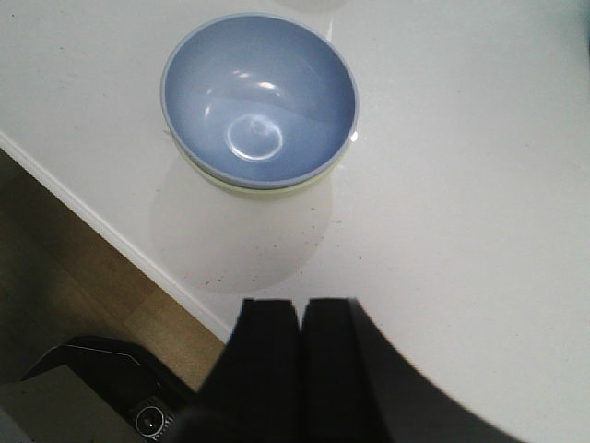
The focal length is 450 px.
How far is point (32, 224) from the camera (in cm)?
107.7
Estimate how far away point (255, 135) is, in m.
0.36
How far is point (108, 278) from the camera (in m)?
1.04
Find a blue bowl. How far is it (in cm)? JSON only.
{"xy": [259, 92], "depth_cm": 36.7}
